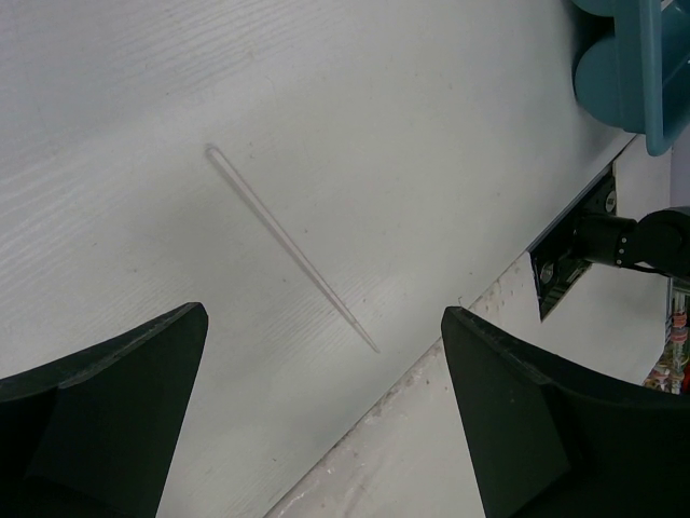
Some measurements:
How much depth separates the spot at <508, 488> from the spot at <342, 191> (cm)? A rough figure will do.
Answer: 22
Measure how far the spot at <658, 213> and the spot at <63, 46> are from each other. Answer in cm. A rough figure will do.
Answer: 55
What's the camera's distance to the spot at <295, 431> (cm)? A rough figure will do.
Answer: 35
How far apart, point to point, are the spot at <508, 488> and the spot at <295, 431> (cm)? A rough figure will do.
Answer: 28
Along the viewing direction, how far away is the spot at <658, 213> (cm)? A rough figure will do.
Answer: 46
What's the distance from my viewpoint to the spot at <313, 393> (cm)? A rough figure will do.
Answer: 35
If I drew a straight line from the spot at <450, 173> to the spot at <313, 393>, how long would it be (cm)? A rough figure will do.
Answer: 23
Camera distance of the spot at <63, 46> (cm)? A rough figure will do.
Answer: 20
